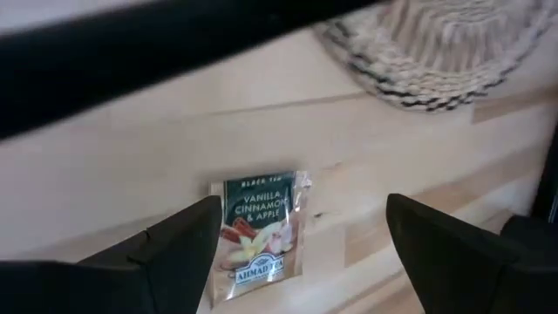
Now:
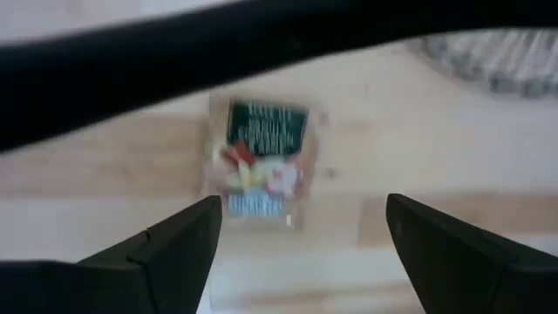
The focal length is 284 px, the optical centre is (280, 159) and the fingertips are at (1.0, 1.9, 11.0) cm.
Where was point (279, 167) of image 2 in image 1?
[276, 229]
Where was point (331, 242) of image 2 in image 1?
[326, 271]
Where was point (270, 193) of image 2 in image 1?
[272, 253]
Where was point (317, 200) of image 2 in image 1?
[311, 242]
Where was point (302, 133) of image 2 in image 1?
[292, 193]
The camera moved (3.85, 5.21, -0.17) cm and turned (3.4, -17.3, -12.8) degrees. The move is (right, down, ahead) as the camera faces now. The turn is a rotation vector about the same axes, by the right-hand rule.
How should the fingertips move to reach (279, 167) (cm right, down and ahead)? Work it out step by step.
Same point in image 1: (276, 229)
Lens distortion: small
With the camera's turn undone = (276, 229) rotated by (-3.4, 17.3, 12.8) degrees = (345, 257)
Parallax in y = 257 − 167 = 90 px
Pixels from centre = 257 − 159 = 98 px
Depth = (focal length × move down − pixels from centre × move ahead) / parallax = (284 × 5.21 − 98 × (-0.17)) / 90 = (1479.64 − (-16.66)) / 90 = 1496.3 / 90 = 16.6 cm
Right of the camera = (x − centre x) × depth / focal length = (279 − 280) × 16.6 / 284 = -0.1 cm
Down from the camera = (y − centre y) × depth / focal length = (167 − 159) × 16.6 / 284 = 0.5 cm
From the fingertips = (right, down, depth) − fingertips = (-0.1, 0.5, 16.6) − (1.0, 1.9, 11.0) = (-1.1, -1.4, 5.6) cm
Between the fingers? no
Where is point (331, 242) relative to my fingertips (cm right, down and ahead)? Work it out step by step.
Same point in image 1: (326, 271)
Lens distortion: small
With the camera's turn undone = (326, 271) rotated by (-3.4, 17.3, 12.8) degrees = (391, 321)
Parallax in y = 321 − 242 = 79 px
Pixels from centre = 321 − 159 = 162 px
Depth = (focal length × move down − pixels from centre × move ahead) / parallax = (284 × 5.21 − 162 × (-0.17)) / 79 = (1479.64 − (-27.54)) / 79 = 1507.18 / 79 = 19.1 cm
Right of the camera = (x − centre x) × depth / focal length = (331 − 280) × 19.1 / 284 = 3.4 cm
Down from the camera = (y − centre y) × depth / focal length = (242 − 159) × 19.1 / 284 = 5.6 cm
From the fingertips = (right, down, depth) − fingertips = (3.4, 5.6, 19.1) − (1.0, 1.9, 11.0) = (2.4, 3.7, 8.1) cm
Between the fingers? no
